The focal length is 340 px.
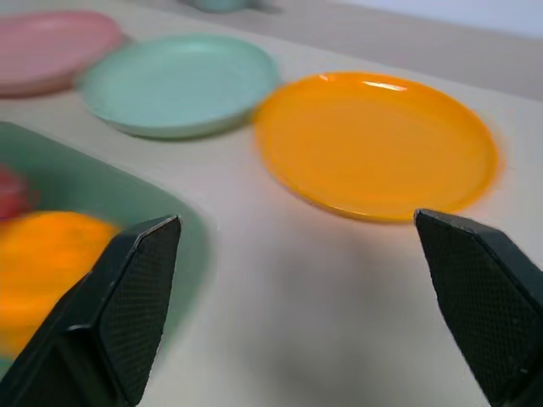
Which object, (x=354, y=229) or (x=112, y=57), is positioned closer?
(x=354, y=229)

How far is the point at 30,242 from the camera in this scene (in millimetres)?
153

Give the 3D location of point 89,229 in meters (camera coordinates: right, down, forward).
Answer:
(-0.085, 0.013, 0.160)

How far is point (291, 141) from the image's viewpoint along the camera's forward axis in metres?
0.286

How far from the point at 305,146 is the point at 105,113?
190 millimetres

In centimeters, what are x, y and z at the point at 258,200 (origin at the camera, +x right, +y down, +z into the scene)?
(-0.6, -0.2, 24.6)

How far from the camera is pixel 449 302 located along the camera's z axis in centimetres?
8.3

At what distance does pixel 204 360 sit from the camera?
6.69 inches

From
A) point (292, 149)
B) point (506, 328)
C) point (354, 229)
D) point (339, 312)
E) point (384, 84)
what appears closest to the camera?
point (506, 328)

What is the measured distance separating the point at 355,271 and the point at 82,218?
0.504ft

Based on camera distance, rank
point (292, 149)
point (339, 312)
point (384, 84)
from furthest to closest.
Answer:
point (384, 84), point (292, 149), point (339, 312)

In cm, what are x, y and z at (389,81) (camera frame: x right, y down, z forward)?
(12.2, -12.2, 33.4)

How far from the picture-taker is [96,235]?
0.520 ft

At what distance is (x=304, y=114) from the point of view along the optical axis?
313mm

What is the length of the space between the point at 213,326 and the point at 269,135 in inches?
6.54

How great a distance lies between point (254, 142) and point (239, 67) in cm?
12.8

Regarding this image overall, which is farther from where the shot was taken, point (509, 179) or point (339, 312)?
point (509, 179)

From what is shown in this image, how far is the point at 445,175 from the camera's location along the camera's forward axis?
256mm

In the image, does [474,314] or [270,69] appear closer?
[474,314]

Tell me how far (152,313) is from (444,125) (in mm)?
303

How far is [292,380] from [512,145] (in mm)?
273

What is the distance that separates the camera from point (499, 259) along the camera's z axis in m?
0.066

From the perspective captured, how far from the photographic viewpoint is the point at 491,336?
67 mm
